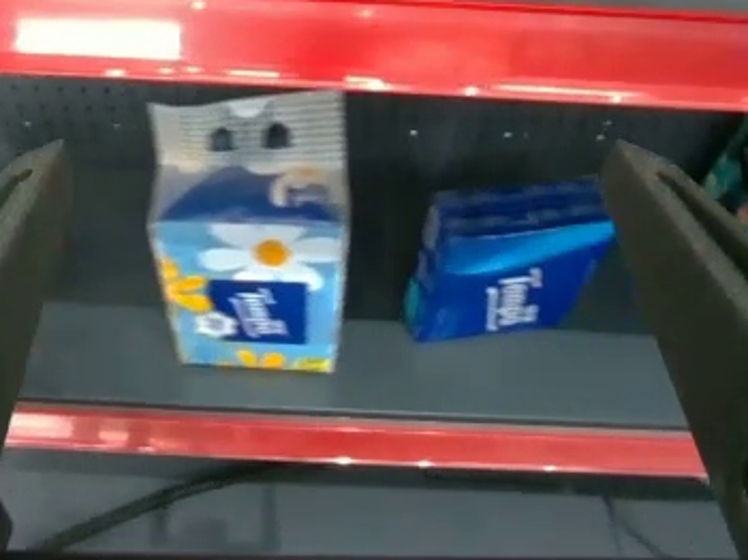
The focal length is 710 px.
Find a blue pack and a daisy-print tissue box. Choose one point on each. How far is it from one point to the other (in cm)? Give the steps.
Blue pack: pixel (507, 268), depth: about 59.5 cm
Daisy-print tissue box: pixel (253, 244), depth: about 51.6 cm
Difference across the image: about 21.2 cm
Depth difference = 59.5 - 51.6 = 7.9 cm
Total distance = sqrt(difference across the image^2 + depth difference^2) = sqrt(21.2^2 + 7.9^2) = 22.6 cm
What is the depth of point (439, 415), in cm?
62.8
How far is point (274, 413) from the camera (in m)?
0.628
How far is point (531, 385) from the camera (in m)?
0.651
